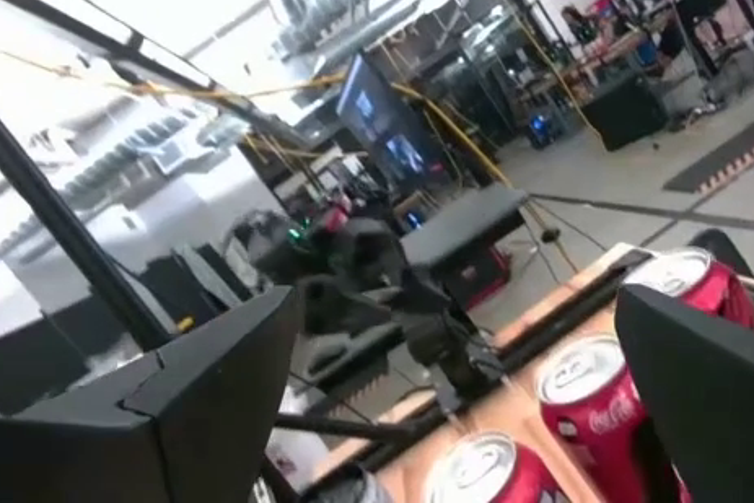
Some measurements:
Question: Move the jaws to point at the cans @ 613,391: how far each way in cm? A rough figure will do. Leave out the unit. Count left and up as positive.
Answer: [-8, -11]

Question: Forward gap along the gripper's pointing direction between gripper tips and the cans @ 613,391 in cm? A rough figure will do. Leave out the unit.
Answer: 11

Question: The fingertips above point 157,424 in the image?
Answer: yes

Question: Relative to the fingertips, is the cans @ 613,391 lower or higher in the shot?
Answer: lower

